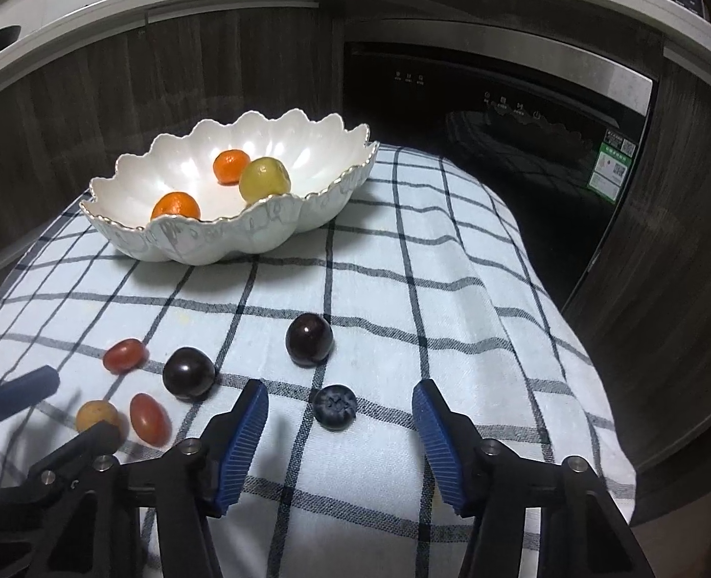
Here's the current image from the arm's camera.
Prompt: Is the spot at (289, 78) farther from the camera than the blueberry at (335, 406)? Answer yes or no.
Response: Yes.

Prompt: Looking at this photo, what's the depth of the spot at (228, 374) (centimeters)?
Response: 16.2cm, roughly.

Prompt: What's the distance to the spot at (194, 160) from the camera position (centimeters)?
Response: 33.5cm from the camera.

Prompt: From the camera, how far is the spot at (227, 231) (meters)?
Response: The depth is 0.177m.

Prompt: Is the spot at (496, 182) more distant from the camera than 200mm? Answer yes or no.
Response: Yes.

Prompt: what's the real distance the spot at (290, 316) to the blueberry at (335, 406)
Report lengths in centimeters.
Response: About 7.6cm.

